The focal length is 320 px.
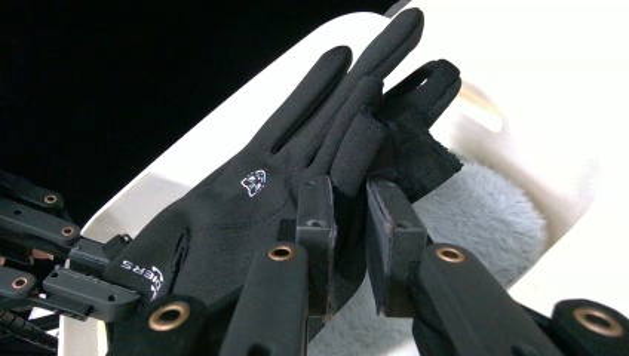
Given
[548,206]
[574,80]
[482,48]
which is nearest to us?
[548,206]

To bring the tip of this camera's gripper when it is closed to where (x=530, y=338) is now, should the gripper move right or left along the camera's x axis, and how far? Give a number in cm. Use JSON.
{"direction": "right", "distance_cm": 2.4}

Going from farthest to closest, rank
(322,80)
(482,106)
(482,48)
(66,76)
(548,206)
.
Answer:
(66,76)
(482,48)
(482,106)
(548,206)
(322,80)

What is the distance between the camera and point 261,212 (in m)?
0.141

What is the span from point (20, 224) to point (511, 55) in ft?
1.163

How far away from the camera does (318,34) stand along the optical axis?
231mm

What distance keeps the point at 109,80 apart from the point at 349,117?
43.1 cm

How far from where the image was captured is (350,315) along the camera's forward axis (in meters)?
0.168

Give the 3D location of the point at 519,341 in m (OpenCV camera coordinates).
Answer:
(0.031, 0.024, 0.047)

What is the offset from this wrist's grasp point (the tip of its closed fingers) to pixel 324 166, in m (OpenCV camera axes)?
(-0.005, -0.010, 0.002)

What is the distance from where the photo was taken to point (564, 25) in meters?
0.262

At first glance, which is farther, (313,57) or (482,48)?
(482,48)

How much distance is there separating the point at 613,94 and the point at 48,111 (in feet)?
1.836

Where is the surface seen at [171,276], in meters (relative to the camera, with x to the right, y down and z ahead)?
(-0.064, 0.044, 0.144)

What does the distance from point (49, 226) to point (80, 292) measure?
0.045 meters

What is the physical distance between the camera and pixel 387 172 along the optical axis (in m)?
0.104

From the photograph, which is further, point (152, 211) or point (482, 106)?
point (152, 211)

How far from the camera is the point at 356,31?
230 mm

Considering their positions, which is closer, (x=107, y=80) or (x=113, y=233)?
(x=113, y=233)

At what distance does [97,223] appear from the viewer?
236 mm

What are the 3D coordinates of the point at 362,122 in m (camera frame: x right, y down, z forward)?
(0.014, -0.017, 0.096)

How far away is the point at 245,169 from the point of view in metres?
0.156

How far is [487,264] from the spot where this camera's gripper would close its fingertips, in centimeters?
9.0

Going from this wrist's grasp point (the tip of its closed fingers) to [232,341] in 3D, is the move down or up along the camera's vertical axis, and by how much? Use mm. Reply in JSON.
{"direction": "down", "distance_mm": 18}

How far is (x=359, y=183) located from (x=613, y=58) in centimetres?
25.8

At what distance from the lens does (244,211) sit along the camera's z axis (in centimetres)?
14.4

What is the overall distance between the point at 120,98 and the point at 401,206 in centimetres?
46.8
